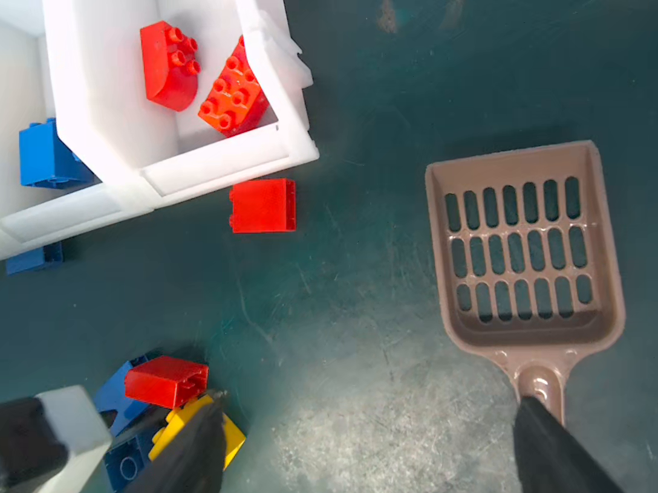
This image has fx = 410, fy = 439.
Give me the depth of the spot at pixel (367, 256). [cm] Reply in plain English.
The depth is 26.0 centimeters.
Between the spot at pixel (293, 190) and the spot at pixel (98, 480), which is further from where the shot was taken? Reply in plain English.
It would be the spot at pixel (98, 480).
Would you say the spot at pixel (261, 471) sits under 36 centimeters away from the camera? True or false?
true
Is the camera more than 60 centimeters away from the spot at pixel (186, 18)? True or false?
false
How far is the spot at pixel (98, 480) to the spot at pixel (497, 351)? [cm] Reply in plain English.
Around 29.6 centimeters, point to point.
What is the Euclidean distance between the spot at pixel (293, 190) and the spot at pixel (367, 256)? [cm] Reply in plain English.
Close to 6.4 centimeters.
how about the spot at pixel (497, 351), is it farther than 30 centimeters from the camera
True or false?
false
